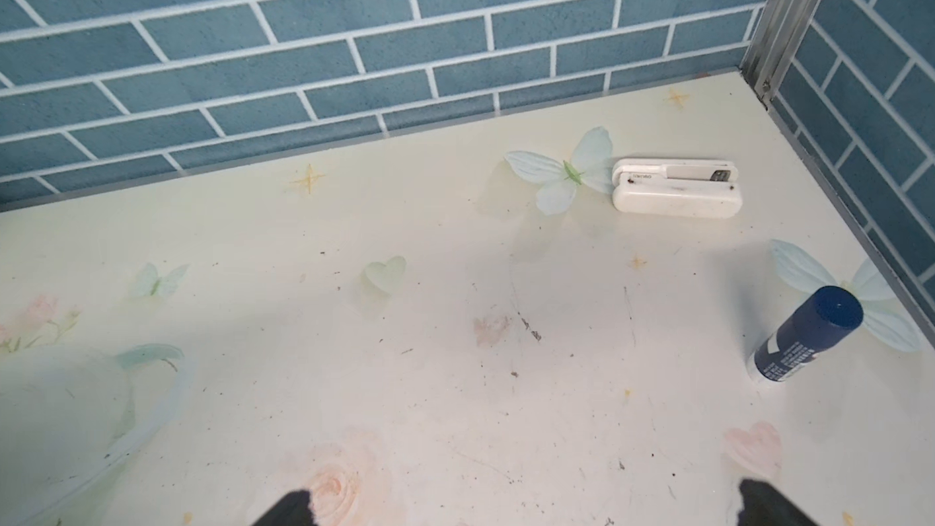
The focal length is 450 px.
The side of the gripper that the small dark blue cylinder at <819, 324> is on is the right.
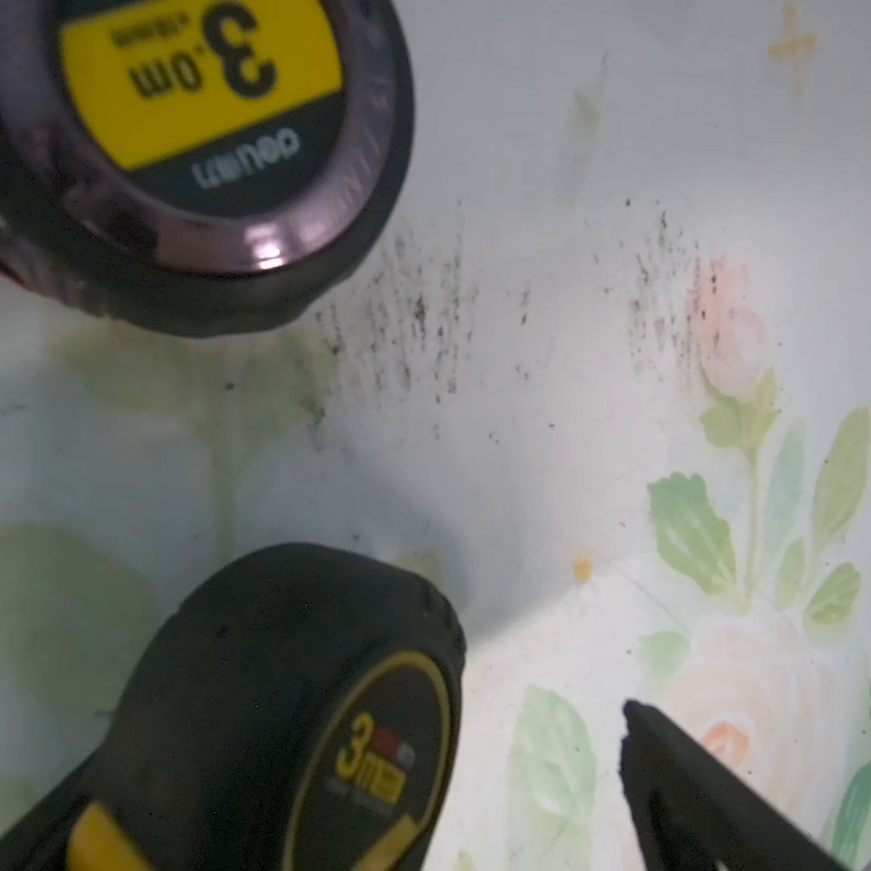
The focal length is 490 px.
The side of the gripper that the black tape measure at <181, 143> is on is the left.
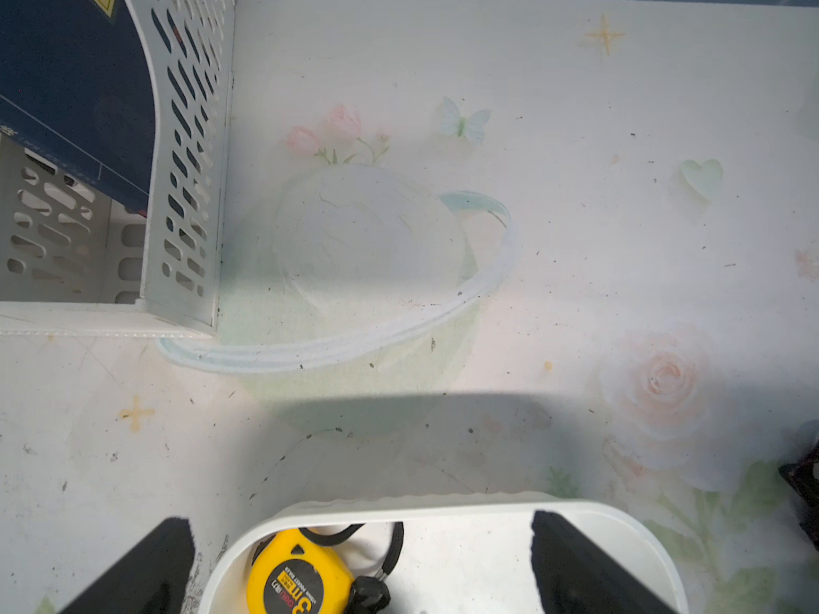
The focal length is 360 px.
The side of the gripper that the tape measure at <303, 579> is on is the left.
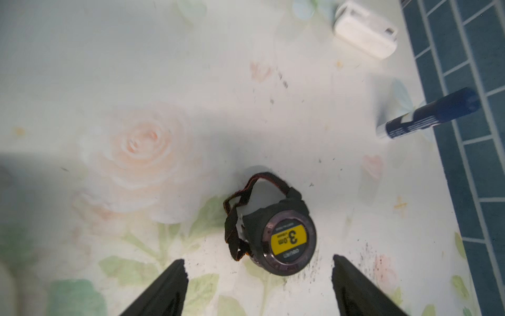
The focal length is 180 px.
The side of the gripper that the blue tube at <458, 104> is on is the right.
